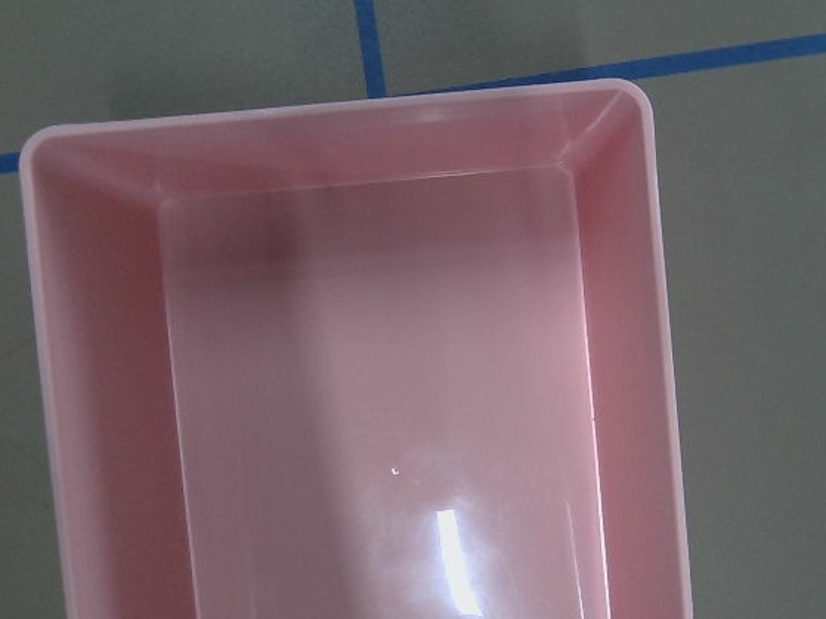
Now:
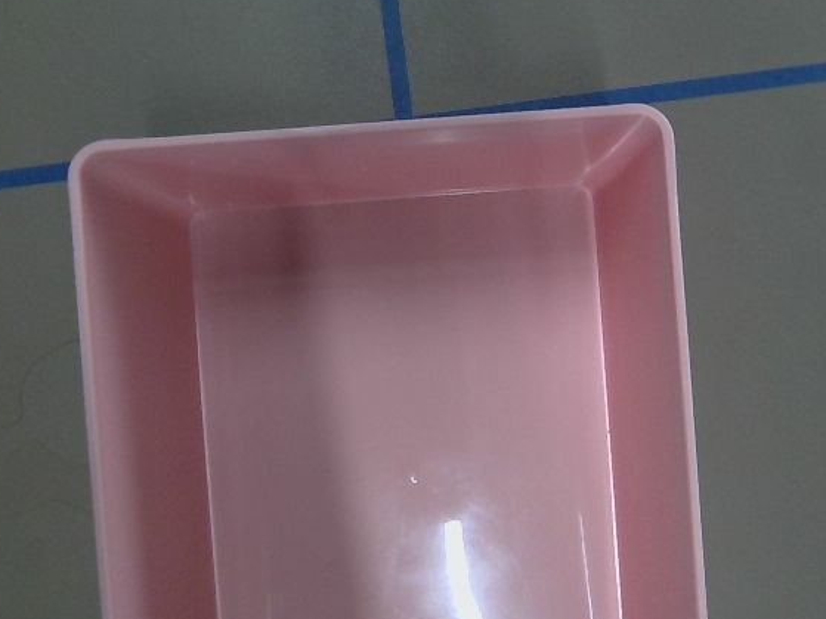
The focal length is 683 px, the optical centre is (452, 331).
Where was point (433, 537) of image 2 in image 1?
[416, 529]
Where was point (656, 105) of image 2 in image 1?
[635, 81]
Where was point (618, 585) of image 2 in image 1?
[606, 575]
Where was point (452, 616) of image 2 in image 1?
[438, 610]
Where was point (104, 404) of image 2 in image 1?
[65, 401]
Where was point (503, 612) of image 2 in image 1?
[489, 605]
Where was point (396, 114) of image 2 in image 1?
[369, 94]
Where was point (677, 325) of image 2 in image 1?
[659, 309]
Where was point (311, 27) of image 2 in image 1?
[279, 5]
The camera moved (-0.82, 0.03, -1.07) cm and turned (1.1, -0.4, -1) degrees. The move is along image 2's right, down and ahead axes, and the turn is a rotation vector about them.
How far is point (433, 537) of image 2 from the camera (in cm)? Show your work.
In image 1: (416, 529)
Lens distortion: small
With the camera's turn undone = (416, 529) rotated by (-1.1, 0.4, 1) degrees = (417, 543)
Disparity in x = 417 - 433 = -16 px
Pixels from centre = 417 - 452 = -35 px
Depth = (focal length * move right - pixels from centre * move ahead) / disparity = (683 * (-0.82) - (-35) * (-1.07)) / (-16) = (-560.06 - 37.45) / (-16) = -597.51 / (-16) = 37.3 cm
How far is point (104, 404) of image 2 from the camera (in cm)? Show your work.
In image 1: (65, 401)
Lens distortion: small
With the camera's turn undone = (65, 401) rotated by (-1.1, 0.4, 1) degrees = (69, 407)
Disparity in x = 69 - 104 = -35 px
Pixels from centre = 69 - 452 = -383 px
Depth = (focal length * move right - pixels from centre * move ahead) / disparity = (683 * (-0.82) - (-383) * (-1.07)) / (-35) = (-560.06 - 409.81) / (-35) = -969.87 / (-35) = 27.7 cm
